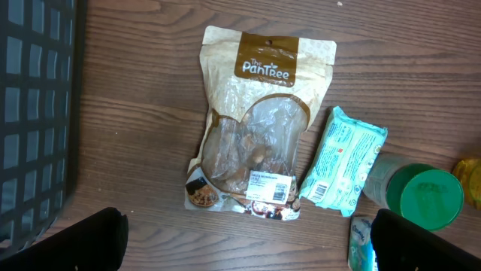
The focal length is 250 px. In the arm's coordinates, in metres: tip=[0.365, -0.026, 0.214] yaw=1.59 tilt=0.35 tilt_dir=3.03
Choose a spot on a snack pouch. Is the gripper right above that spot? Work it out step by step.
Snack pouch: pixel (267, 72)
Going straight down, the gripper lands at: (233, 148)
Gap right in the image ≈ 0.039 m
Gap up in the image ≈ 0.087 m
Image right, in the arm's axes = (cos(yaw), sin(yaw)) = (cos(1.59), sin(1.59)) = (-0.019, 1.000)
Image up, in the arm's axes = (-sin(yaw), cos(yaw)) = (-1.000, -0.019)
Move = gap right × image right + gap up × image up = 0.039 × (-0.019, 1.000) + 0.087 × (-1.000, -0.019) = (-0.088, 0.037) m
Target = tip + move = (0.365, -0.026) + (-0.088, 0.037) = (0.277, 0.011) m
Length of the move = √((-0.088)² + 0.037²) = 0.095 m
Lined up (within 0.02 m)? 0.095 ≥ 0.02, so no
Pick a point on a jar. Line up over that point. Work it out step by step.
Jar: pixel (409, 187)
Going straight down, the gripper lands at: (233, 148)
Gap right in the image ≈ 0.177 m
Gap up in the image ≈ -0.030 m
Image right, in the arm's axes = (cos(yaw), sin(yaw)) = (cos(1.59), sin(1.59)) = (-0.019, 1.000)
Image up, in the arm's axes = (-sin(yaw), cos(yaw)) = (-1.000, -0.019)
Move = gap right × image right + gap up × image up = 0.177 × (-0.019, 1.000) + (-0.030) × (-1.000, -0.019) = (0.027, 0.178) m
Target = tip + move = (0.365, -0.026) + (0.027, 0.178) = (0.392, 0.152) m
Length of the move = √(0.027² + 0.178²) = 0.180 m
Lined up already (within 0.02 m)? 0.180 ≥ 0.02, so no
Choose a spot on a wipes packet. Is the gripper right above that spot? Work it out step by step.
Wipes packet: pixel (361, 258)
Going straight down, the gripper lands at: (233, 148)
Gap right in the image ≈ 0.161 m
Gap up in the image ≈ -0.137 m
Image right, in the arm's axes = (cos(yaw), sin(yaw)) = (cos(1.59), sin(1.59)) = (-0.019, 1.000)
Image up, in the arm's axes = (-sin(yaw), cos(yaw)) = (-1.000, -0.019)
Move = gap right × image right + gap up × image up = 0.161 × (-0.019, 1.000) + (-0.137) × (-1.000, -0.019) = (0.134, 0.164) m
Target = tip + move = (0.365, -0.026) + (0.134, 0.164) = (0.499, 0.138) m
Length of the move = √(0.134² + 0.164²) = 0.212 m
Lined up (within 0.02 m)? 0.212 ≥ 0.02, so no
